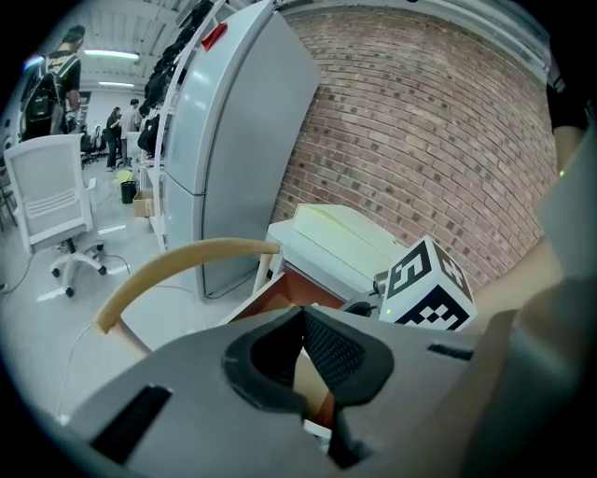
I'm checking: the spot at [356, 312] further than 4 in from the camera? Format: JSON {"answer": true}
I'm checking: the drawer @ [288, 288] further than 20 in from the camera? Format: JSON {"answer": false}
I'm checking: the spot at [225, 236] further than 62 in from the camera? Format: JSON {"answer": false}
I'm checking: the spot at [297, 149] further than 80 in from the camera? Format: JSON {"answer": false}
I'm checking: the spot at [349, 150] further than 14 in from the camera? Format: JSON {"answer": true}
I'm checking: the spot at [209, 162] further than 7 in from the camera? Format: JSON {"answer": true}
